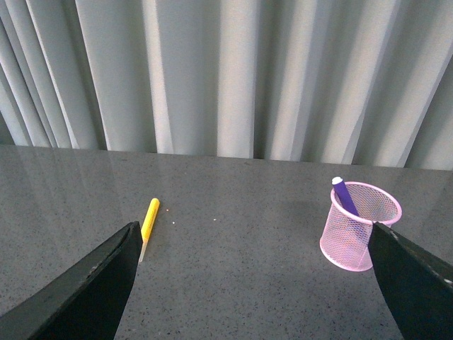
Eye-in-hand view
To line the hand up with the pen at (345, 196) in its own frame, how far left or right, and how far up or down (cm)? right by 15.4 centimetres, down by 15.0 centimetres
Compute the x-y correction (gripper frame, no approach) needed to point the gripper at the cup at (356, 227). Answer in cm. right by 15.6 centimetres, down by 16.7 centimetres
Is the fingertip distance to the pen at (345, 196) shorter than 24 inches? yes
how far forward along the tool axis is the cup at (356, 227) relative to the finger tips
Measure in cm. 19.8 centimetres
